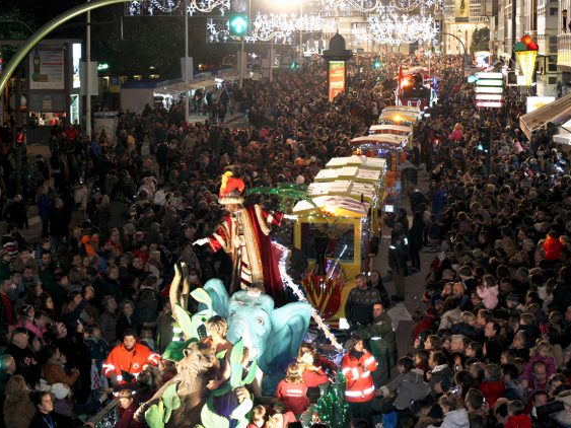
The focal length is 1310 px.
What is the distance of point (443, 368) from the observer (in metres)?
13.5

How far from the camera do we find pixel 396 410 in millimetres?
13759

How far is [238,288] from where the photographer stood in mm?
15789

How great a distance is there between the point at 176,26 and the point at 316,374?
59.0 m

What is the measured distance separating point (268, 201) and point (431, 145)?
21.4 metres

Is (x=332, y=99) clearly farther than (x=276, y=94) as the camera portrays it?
No

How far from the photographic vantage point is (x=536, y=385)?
43.7 feet

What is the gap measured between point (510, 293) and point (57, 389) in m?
6.28

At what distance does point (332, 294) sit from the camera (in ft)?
65.5

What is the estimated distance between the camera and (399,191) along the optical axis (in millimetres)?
34594

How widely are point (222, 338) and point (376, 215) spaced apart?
13514mm

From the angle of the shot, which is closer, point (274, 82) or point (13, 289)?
point (13, 289)

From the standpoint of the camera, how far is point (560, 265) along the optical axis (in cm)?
1848

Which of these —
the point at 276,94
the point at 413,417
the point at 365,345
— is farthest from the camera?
the point at 276,94

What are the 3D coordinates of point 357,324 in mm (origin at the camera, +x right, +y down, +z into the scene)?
(959, 1465, 17521)

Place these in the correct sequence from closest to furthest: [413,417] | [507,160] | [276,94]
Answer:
[413,417], [507,160], [276,94]

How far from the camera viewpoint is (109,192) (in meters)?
27.6

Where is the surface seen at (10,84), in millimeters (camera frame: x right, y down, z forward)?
(-11076, -5212, 52769)

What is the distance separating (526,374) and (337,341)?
5011 mm

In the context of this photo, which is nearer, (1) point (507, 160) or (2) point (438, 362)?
(2) point (438, 362)

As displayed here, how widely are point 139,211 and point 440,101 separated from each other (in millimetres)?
44916

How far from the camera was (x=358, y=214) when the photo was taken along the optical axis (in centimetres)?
2065

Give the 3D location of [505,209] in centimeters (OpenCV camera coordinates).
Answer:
(398, -8, 2386)
